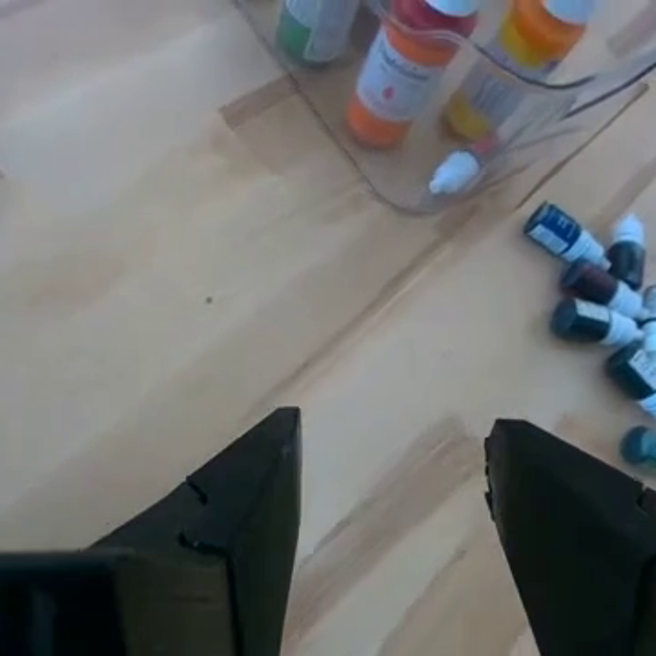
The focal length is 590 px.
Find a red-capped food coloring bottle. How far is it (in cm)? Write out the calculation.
Position in the image: (401, 73)
Edge pixels: (370, 49), (439, 81)
Apparent span = √((439 - 370)² + (81 - 49)²) = 76 px
Real span ≈ 3.4 cm
Distance from the camera = focal length × real span / apparent span = 590 × 3.4 / 76 = 26.4 cm
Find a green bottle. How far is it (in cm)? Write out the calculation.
Position in the image: (312, 33)
Edge pixels: (277, 32), (348, 32)
Apparent span = 348 - 277 = 71 px
Real span ≈ 3.6 cm
Distance from the camera = focal length × real span / apparent span = 590 × 3.6 / 71 = 29.9 cm
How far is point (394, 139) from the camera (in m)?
0.30
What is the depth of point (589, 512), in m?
0.07
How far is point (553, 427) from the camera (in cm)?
28.4
